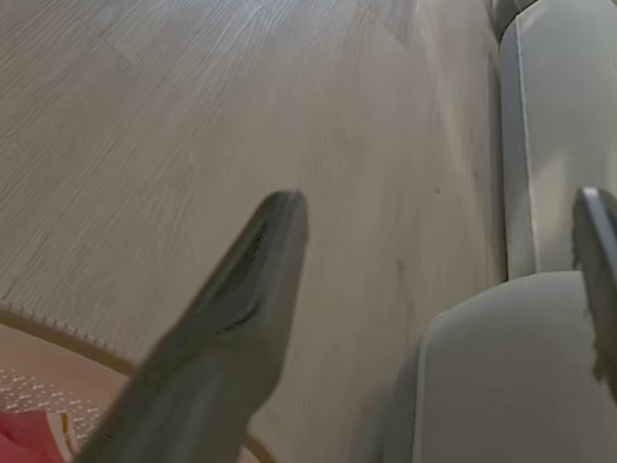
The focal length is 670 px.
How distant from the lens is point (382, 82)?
3.938ft

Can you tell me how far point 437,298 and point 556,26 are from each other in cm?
84.3

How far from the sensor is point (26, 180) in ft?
2.104

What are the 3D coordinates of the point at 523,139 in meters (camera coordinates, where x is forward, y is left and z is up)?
(1.289, -0.426, 0.180)

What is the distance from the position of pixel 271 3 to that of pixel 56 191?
0.534 metres

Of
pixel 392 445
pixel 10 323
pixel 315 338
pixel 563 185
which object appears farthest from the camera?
pixel 563 185

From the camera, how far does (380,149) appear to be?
108.8 centimetres

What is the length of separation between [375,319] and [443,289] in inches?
7.36

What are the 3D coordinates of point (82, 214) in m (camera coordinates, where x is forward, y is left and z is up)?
(0.664, 0.201, 0.019)

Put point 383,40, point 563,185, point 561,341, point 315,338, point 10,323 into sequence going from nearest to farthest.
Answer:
1. point 10,323
2. point 561,341
3. point 315,338
4. point 563,185
5. point 383,40

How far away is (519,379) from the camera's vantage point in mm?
606

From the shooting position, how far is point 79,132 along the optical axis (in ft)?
2.296

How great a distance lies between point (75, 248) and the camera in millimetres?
645

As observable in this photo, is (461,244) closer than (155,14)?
No

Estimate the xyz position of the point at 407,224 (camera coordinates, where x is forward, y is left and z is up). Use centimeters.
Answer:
(104.4, -15.2, 1.0)

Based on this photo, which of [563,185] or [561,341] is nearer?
[561,341]

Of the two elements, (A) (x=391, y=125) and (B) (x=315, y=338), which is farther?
(A) (x=391, y=125)

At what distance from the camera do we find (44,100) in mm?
689

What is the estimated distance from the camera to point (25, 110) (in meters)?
0.670

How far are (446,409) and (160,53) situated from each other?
1.699 ft

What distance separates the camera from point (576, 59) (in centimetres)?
132.5

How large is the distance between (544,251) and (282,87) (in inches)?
19.18

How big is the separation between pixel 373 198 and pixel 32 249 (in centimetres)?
51.2
